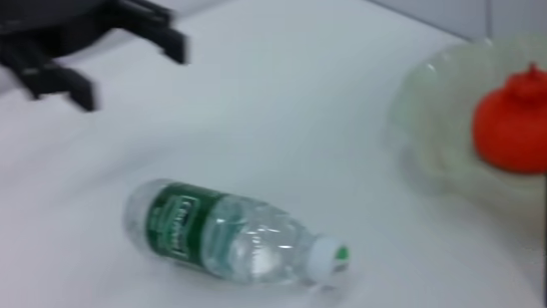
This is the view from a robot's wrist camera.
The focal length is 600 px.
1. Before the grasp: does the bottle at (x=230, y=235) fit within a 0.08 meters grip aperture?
Yes
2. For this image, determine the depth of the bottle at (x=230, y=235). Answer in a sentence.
Seen from the camera, the bottle at (x=230, y=235) lies at a depth of 42 centimeters.
